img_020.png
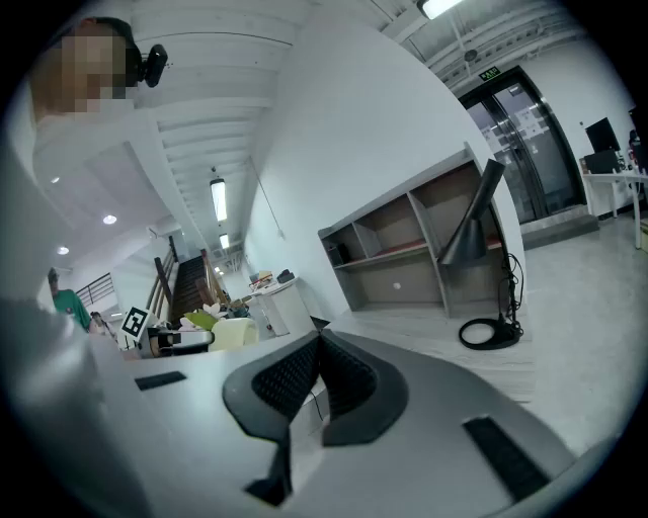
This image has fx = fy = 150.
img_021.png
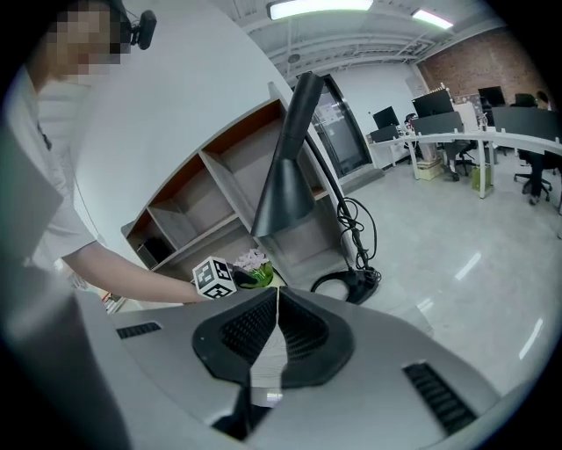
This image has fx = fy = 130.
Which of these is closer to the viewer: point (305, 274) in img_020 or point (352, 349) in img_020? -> point (352, 349) in img_020
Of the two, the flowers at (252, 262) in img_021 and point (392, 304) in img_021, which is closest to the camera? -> point (392, 304) in img_021
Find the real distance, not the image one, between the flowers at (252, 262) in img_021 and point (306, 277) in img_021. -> about 0.219 m
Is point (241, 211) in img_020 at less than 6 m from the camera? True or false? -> true
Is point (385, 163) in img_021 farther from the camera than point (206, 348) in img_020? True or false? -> true
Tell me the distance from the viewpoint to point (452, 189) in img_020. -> about 0.468 m
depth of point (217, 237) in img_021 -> about 0.544 m
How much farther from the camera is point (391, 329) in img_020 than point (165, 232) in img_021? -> 0.252 m
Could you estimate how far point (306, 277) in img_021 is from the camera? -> about 0.493 m
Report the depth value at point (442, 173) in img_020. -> about 0.383 m
